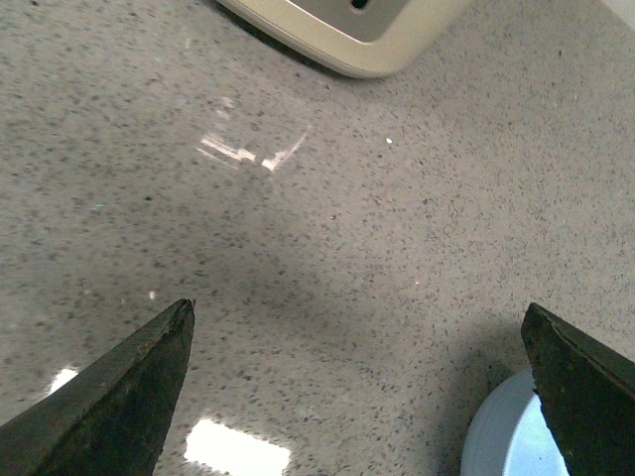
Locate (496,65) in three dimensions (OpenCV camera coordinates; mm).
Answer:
(136, -135, 298)

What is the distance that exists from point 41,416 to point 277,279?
0.139m

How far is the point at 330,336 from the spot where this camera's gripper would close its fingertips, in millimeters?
106

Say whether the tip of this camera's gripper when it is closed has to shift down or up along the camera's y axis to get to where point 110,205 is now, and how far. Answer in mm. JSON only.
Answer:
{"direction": "up", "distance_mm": 35}

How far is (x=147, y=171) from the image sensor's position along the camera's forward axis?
0.185m

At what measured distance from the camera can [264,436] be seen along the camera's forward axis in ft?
0.597

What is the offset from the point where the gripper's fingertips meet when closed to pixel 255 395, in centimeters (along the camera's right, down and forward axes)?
(-3.9, 5.2, 8.2)

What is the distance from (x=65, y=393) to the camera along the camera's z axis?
2.63 inches

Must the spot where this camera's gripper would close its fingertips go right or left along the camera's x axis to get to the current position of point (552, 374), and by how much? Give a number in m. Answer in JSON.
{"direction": "right", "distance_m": 0.043}

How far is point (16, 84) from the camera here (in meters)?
0.171

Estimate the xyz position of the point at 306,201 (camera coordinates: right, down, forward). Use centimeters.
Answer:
(-0.6, -2.3, 21.3)

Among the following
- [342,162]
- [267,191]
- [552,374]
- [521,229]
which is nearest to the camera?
[552,374]

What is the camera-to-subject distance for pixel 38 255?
16.2 centimetres

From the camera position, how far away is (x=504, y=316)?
0.251 meters

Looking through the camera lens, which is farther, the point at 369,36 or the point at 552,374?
the point at 369,36

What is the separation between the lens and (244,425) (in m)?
0.180

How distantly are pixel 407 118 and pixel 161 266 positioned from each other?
0.173 m

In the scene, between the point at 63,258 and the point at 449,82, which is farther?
the point at 449,82

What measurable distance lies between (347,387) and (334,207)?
0.312 ft

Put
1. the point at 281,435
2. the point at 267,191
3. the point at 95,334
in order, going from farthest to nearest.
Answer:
the point at 267,191, the point at 281,435, the point at 95,334

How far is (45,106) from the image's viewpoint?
0.174 meters

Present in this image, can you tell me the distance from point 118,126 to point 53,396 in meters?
0.151

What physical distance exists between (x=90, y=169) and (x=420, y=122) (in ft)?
0.630

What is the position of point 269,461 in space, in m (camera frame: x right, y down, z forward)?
(-0.022, 0.100, 0.181)

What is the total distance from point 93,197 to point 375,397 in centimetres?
16.7

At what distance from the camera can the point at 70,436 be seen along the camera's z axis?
0.059 m

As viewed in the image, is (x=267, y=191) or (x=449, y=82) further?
(x=449, y=82)
